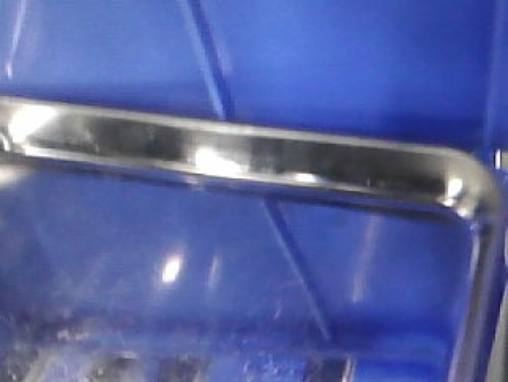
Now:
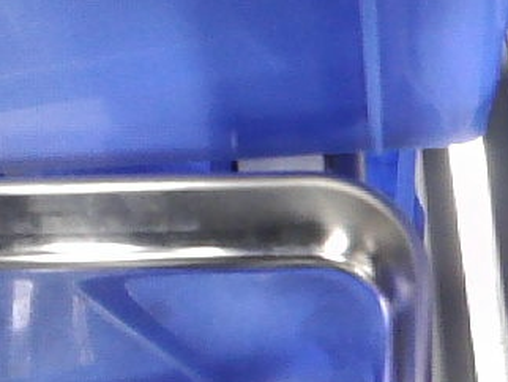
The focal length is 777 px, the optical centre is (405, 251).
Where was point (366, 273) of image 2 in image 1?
[466, 215]
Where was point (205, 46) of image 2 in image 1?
[401, 63]
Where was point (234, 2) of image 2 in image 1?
[424, 39]
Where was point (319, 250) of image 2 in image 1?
[439, 197]
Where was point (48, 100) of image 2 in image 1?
[304, 84]
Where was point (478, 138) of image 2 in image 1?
out of view
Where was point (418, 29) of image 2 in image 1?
out of view
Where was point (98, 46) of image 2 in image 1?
[345, 55]
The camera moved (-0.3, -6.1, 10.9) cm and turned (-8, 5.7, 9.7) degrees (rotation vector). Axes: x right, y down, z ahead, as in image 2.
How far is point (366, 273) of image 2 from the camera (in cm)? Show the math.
Same point in image 1: (466, 215)
Lens distortion: small
Without the rotation = (466, 215) rotated by (8, -5.7, -9.7) degrees = (373, 102)
Parallax in y = 102 - 273 = -171 px
Pixels from centre = 102 - 251 = -149 px
Depth = (focal length * move down - pixels from centre * move ahead) / parallax = (777 * (-6.1) - (-149) * 10.9) / (-171) = (-4739.7 - (-1624.1)) / (-171) = -3115.6 / (-171) = 18.2 cm
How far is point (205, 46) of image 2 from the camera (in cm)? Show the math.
Same point in image 1: (401, 63)
Lens distortion: small
Without the rotation = (401, 63) rotated by (8, -5.7, -9.7) degrees = (279, -48)
Parallax in y = -48 - 46 = -94 px
Pixels from centre = -48 - 251 = -299 px
Depth = (focal length * move down - pixels from centre * move ahead) / parallax = (777 * (-6.1) - (-299) * 10.9) / (-94) = (-4739.7 - (-3259.1)) / (-94) = -1480.6 / (-94) = 15.8 cm
